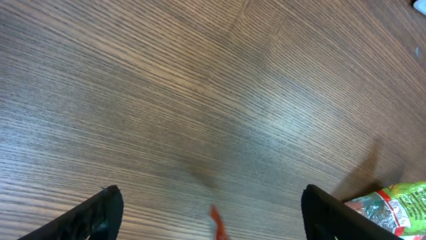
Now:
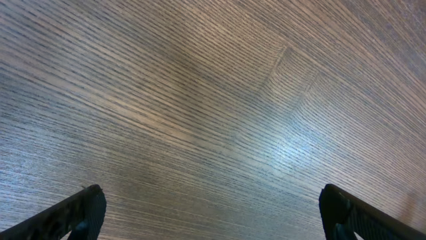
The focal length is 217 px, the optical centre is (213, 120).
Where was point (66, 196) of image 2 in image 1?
[60, 125]
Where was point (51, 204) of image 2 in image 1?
[48, 131]
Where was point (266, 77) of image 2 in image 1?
[235, 18]
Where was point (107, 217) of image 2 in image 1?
[98, 145]
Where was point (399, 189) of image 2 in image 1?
[365, 134]
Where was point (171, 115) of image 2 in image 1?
[148, 52]
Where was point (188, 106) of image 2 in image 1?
[164, 44]
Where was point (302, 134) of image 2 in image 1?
[272, 76]
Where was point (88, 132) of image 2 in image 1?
[74, 66]
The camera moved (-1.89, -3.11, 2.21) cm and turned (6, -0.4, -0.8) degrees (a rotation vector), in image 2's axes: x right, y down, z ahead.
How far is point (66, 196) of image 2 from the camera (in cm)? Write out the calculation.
Match in image 1: (60, 125)
Lens distortion: small
Corrected for the turn = (60, 125) rotated by (-6, 0.4, 0.8) degrees = (61, 146)
Shift in y = 146 − 196 = -50 px
Pixels from centre = 146 − 120 = 26 px
Depth = (focal length × move down − pixels from centre × move ahead) ÷ shift = (217 × (-3.11) − 26 × 2.21) ÷ (-50) = (-674.87 − 57.46) ÷ (-50) = -732.33 ÷ (-50) = 14.6 cm
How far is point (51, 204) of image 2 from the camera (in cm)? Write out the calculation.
Match in image 1: (48, 131)
Lens distortion: small
Corrected for the turn = (48, 131) rotated by (-6, 0.4, 0.8) degrees = (48, 152)
Shift in y = 152 − 204 = -52 px
Pixels from centre = 152 − 120 = 32 px
Depth = (focal length × move down − pixels from centre × move ahead) ÷ shift = (217 × (-3.11) − 32 × 2.21) ÷ (-52) = (-674.87 − 70.72) ÷ (-52) = -745.59 ÷ (-52) = 14.3 cm
